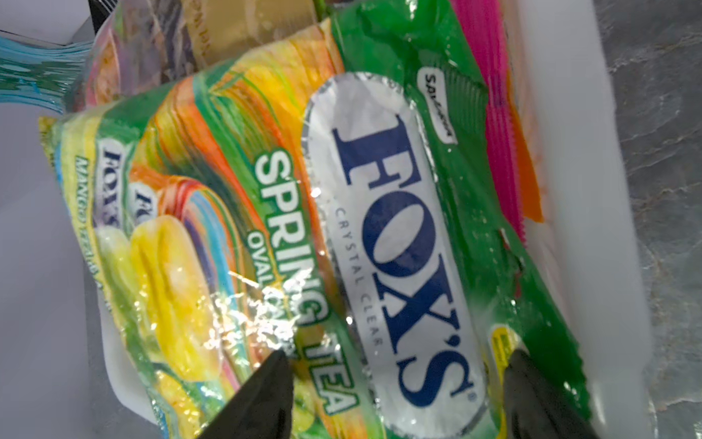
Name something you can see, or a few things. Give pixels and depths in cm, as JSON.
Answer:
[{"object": "green bag", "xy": [273, 198], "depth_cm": 10.0}]

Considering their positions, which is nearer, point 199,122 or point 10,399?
point 199,122

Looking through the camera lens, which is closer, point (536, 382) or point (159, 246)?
point (536, 382)

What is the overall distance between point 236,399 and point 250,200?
0.152ft

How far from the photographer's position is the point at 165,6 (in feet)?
0.435

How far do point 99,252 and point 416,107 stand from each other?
128mm

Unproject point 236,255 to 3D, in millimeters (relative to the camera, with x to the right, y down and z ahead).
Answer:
(-33, 9, 108)

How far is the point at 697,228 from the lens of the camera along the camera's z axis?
133 mm

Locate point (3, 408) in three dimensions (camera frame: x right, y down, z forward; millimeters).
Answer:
(-568, 284, 682)

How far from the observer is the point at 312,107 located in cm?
9.0

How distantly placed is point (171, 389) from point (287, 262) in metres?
0.075

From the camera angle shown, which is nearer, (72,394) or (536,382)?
(536,382)

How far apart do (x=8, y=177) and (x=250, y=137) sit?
81.1cm

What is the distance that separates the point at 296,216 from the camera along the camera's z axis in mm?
98

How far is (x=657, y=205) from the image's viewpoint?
141mm

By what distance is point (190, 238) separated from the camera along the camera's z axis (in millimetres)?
116

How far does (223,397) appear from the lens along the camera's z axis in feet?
0.406

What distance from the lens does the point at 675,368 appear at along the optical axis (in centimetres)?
14.5
